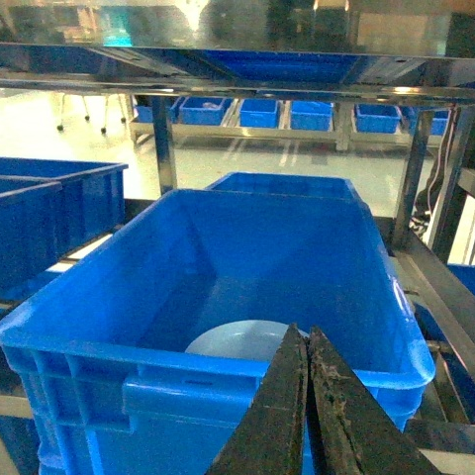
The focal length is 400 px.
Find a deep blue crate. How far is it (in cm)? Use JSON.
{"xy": [131, 405], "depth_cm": 27.0}
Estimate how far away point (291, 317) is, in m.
0.626
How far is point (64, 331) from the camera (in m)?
0.358
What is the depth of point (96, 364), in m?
0.277
